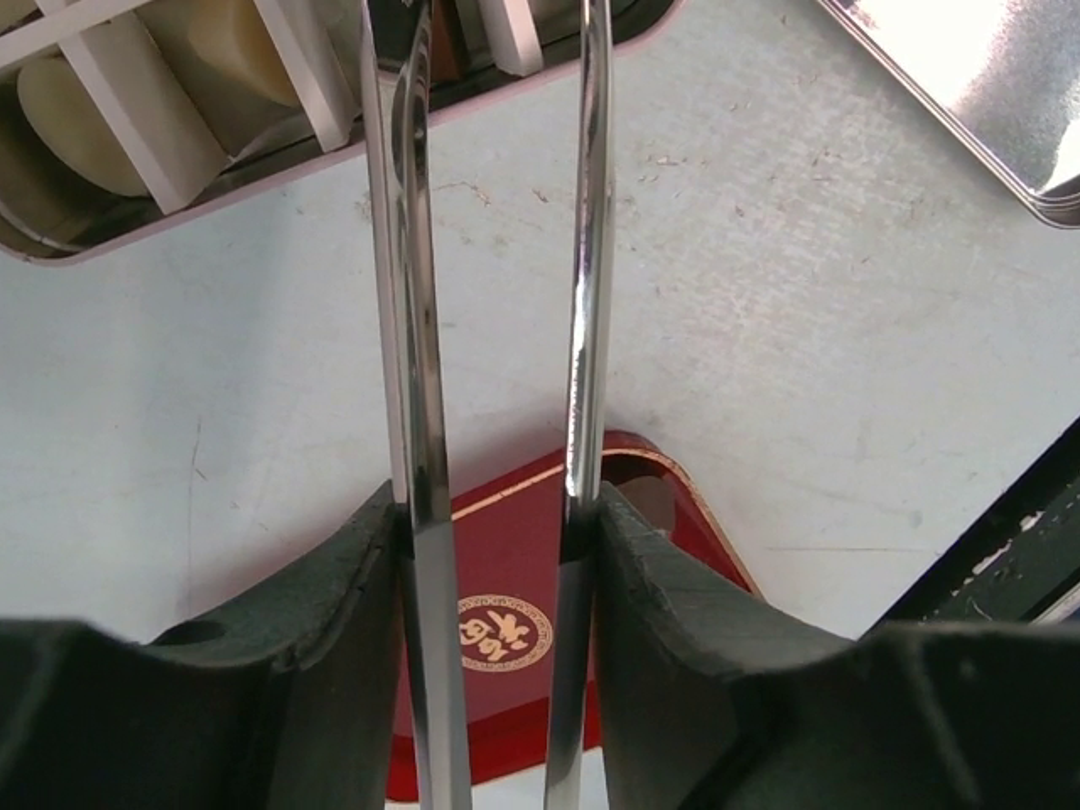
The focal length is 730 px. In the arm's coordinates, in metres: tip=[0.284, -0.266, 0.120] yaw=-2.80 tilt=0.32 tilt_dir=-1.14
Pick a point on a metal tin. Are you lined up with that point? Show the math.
Metal tin: pixel (1070, 85)
Spot straight below the gripper: (512, 281)
Gap right in the picture ≈ 0.160 m
Gap up in the picture ≈ 0.062 m
Picture right, in the arm's axes = (cos(yaw), sin(yaw)) = (cos(-2.80), sin(-2.80)) = (-0.942, -0.335)
Picture up, in the arm's axes = (-sin(yaw), cos(yaw)) = (0.335, -0.942)
Move = gap right × picture right + gap up × picture up = 0.160 × (-0.942, -0.335) + 0.062 × (0.335, -0.942) = (-0.130, -0.112) m
Target = tip + move = (0.284, -0.266) + (-0.130, -0.112) = (0.154, -0.378) m
Distance to move = √((-0.130)² + (-0.112)²) = 0.172 m
Lined up (within 0.02 m)? 0.172 ≥ 0.02, so no
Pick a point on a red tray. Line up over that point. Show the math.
Red tray: pixel (508, 510)
Spot straight below the gripper: (512, 281)
Gap right in the picture ≈ -0.002 m
Gap up in the picture ≈ -0.098 m
Picture right, in the arm's axes = (cos(yaw), sin(yaw)) = (cos(-2.80), sin(-2.80)) = (-0.942, -0.335)
Picture up, in the arm's axes = (-sin(yaw), cos(yaw)) = (0.335, -0.942)
Move = gap right × picture right + gap up × picture up = -0.002 × (-0.942, -0.335) + (-0.098) × (0.335, -0.942) = (-0.031, 0.093) m
Target = tip + move = (0.284, -0.266) + (-0.031, 0.093) = (0.253, -0.173) m
Distance to move = √((-0.031)² + 0.093²) = 0.098 m
Already lined up (within 0.02 m)? 0.098 ≥ 0.02, so no
